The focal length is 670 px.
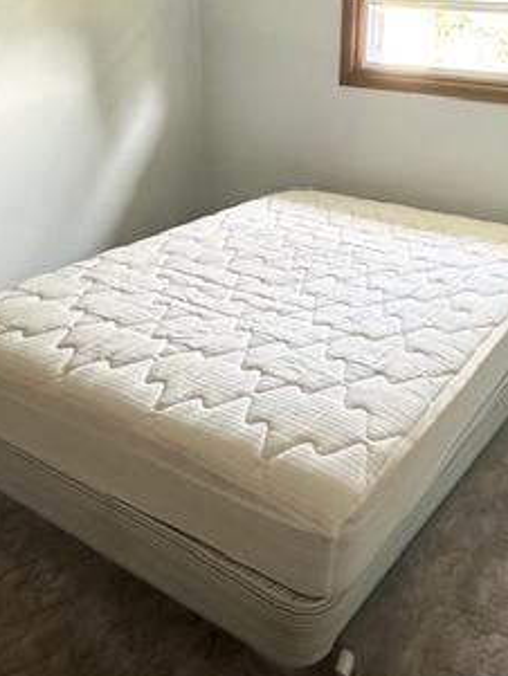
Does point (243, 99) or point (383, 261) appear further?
point (243, 99)

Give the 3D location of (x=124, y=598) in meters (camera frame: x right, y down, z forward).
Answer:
(-0.29, 0.61, 1.71)

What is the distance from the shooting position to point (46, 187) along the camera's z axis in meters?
2.85

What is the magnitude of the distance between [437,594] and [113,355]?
0.98m

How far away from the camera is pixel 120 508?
4.99 ft

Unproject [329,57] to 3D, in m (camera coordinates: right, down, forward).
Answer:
(0.34, -1.26, 2.86)

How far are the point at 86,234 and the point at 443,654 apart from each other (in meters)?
2.28

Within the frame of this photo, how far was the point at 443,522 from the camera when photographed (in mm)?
1884

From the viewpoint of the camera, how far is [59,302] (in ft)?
6.25

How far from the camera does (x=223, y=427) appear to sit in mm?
1385

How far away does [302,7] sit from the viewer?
2.86 meters

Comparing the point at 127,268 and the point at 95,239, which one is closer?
the point at 127,268

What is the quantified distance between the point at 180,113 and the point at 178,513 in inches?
95.1

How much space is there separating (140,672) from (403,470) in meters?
0.72

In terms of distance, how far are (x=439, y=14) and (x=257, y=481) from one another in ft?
7.30

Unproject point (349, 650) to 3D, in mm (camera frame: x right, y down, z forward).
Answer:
(223, 693, 1546)

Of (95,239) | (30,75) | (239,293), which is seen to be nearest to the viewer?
(239,293)

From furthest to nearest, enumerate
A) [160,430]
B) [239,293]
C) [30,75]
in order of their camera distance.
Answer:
[30,75]
[239,293]
[160,430]

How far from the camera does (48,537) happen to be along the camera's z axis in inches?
74.9

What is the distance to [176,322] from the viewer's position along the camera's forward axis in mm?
1804

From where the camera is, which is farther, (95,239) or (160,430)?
(95,239)

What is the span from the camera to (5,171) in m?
2.69

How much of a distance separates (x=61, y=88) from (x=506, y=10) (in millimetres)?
1805
